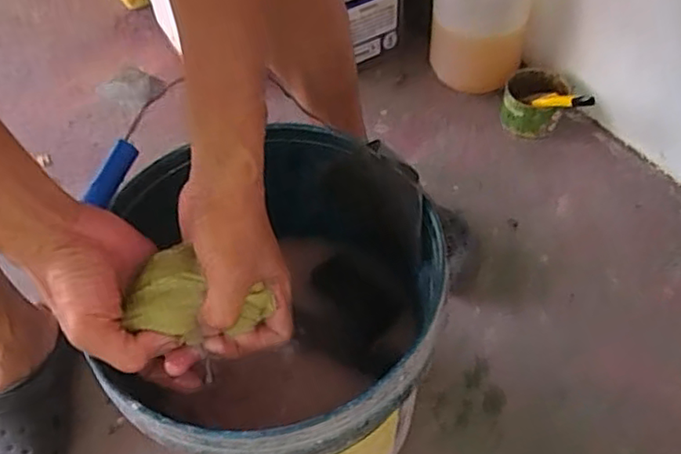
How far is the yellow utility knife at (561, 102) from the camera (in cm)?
92.6
